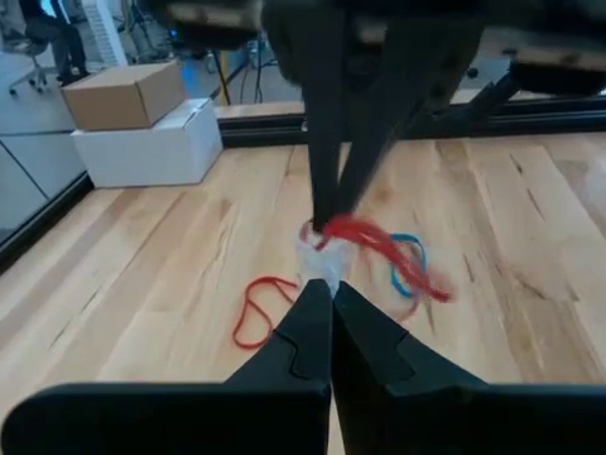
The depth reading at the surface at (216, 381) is 0.29 metres.
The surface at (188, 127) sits 0.50 metres from the camera.
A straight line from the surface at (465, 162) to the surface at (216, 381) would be 0.38 metres long.
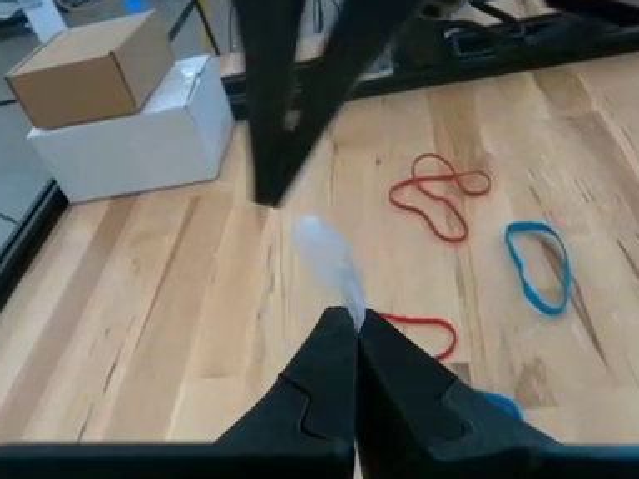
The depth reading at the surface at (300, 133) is 0.14 metres.
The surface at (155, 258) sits 0.44 metres from the camera.
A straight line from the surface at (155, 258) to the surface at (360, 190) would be 0.18 metres long.
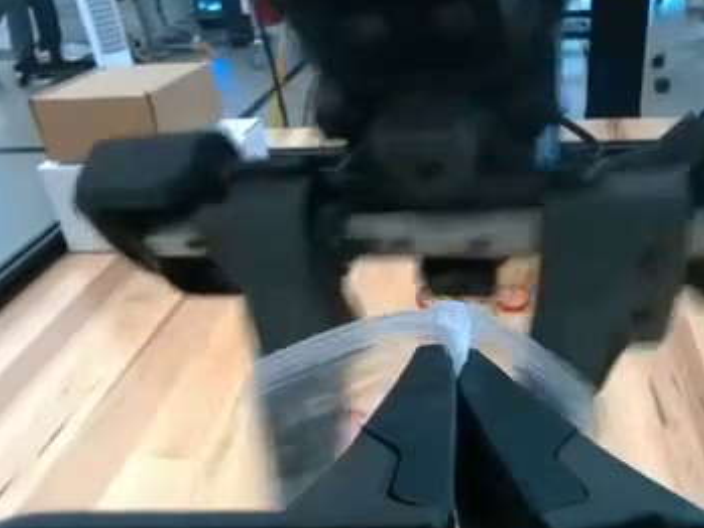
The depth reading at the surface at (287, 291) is 0.15 metres.
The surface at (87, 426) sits 0.39 metres from the camera.
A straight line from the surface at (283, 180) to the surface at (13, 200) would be 2.99 metres long.
